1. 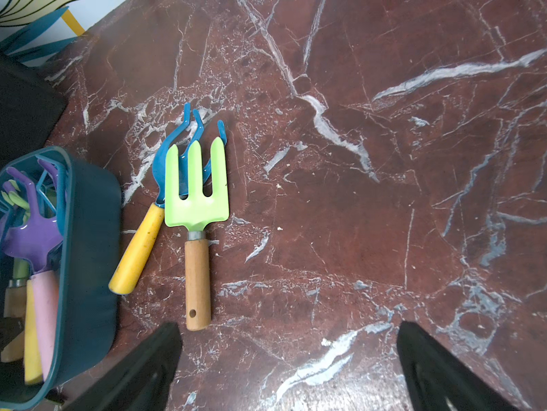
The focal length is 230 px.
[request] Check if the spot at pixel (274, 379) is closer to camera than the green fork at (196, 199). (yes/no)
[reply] Yes
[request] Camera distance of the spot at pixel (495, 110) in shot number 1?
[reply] 0.172 meters.
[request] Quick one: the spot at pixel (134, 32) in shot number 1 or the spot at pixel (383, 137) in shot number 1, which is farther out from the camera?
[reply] The spot at pixel (134, 32) in shot number 1 is further away.
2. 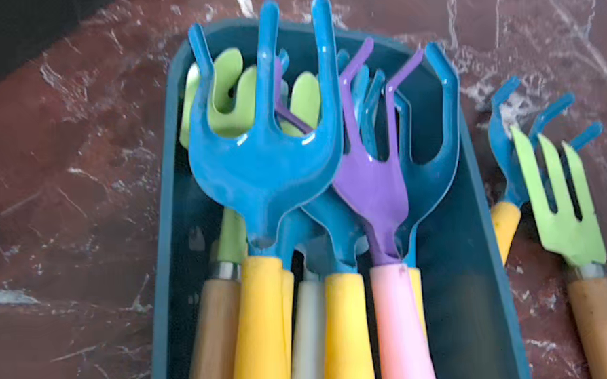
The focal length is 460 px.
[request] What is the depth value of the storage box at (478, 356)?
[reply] It's 0.240 meters away.
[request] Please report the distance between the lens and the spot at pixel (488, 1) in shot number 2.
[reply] 0.455 meters or so.
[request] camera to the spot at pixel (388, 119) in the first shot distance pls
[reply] It's 0.203 meters away.
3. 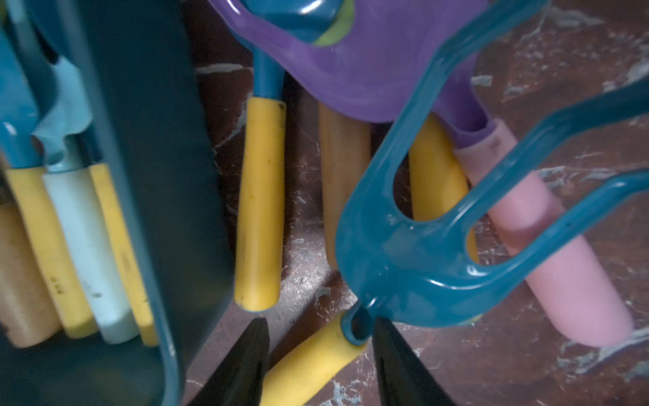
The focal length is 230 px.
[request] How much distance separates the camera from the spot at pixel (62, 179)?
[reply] Roughly 0.113 meters.
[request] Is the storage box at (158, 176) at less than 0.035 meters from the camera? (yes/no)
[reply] No
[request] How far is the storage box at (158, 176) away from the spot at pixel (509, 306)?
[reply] Estimated: 0.175 meters.
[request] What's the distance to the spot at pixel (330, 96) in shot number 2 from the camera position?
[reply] The depth is 0.217 meters.
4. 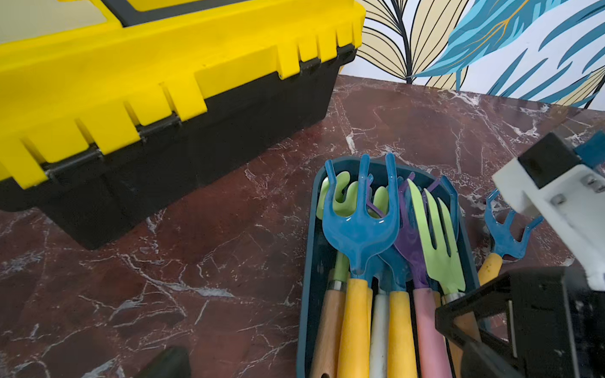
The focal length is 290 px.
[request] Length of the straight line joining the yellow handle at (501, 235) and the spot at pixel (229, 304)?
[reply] Best guess: 0.340 meters.
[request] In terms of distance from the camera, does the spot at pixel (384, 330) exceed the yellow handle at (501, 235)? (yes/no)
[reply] No
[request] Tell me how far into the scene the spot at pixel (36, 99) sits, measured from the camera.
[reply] About 0.176 meters.
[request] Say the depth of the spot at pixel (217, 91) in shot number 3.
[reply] Somewhere near 0.125 meters.
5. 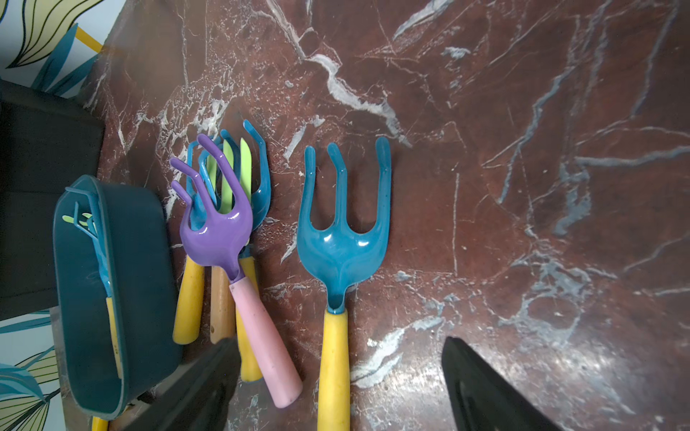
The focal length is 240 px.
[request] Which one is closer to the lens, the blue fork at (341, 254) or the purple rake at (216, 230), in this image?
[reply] That's the blue fork.
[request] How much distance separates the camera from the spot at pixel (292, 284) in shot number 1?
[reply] I'd say 0.216 meters.
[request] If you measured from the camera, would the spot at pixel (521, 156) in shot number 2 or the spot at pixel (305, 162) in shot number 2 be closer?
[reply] That's the spot at pixel (305, 162) in shot number 2.
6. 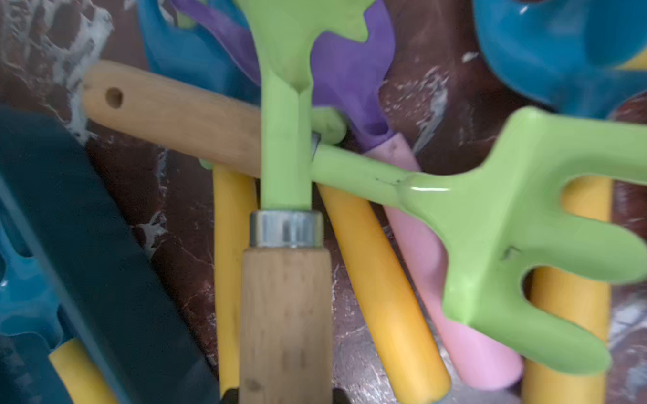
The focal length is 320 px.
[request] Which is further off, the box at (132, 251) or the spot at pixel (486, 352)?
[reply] The more distant is the box at (132, 251).
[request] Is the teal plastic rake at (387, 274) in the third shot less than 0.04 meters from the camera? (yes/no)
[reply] No
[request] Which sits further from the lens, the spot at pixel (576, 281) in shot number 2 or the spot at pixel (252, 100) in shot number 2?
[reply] The spot at pixel (576, 281) in shot number 2 is further.
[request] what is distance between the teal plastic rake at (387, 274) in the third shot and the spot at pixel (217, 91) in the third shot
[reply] That's roughly 0.122 meters.
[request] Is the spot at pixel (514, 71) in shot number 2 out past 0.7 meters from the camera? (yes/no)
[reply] No
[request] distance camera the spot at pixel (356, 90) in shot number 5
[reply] 0.187 meters from the camera.
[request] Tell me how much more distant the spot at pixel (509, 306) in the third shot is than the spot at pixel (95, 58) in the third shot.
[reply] Around 0.059 meters deeper.
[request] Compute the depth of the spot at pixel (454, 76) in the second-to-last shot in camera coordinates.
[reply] 0.155 meters.
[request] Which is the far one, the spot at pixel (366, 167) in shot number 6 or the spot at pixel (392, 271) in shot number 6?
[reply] The spot at pixel (392, 271) in shot number 6 is the farther one.
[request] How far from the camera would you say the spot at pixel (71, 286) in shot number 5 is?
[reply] Looks like 0.309 meters.
